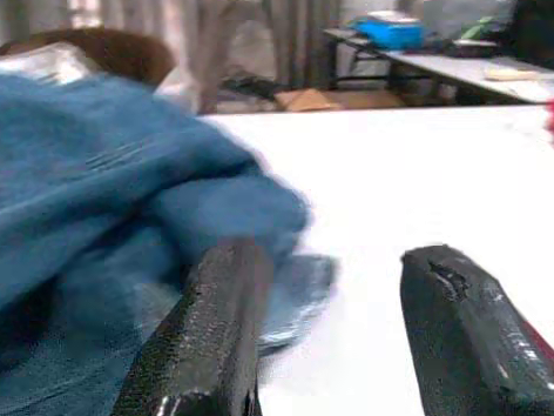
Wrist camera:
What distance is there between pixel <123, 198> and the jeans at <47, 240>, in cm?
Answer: 5.0 cm
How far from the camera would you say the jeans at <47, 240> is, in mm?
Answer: 214 mm
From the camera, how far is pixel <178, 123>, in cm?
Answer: 35.0 cm
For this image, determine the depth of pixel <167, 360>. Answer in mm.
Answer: 63 mm
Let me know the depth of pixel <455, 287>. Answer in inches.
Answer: 2.9 in
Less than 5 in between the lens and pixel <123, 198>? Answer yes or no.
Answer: no
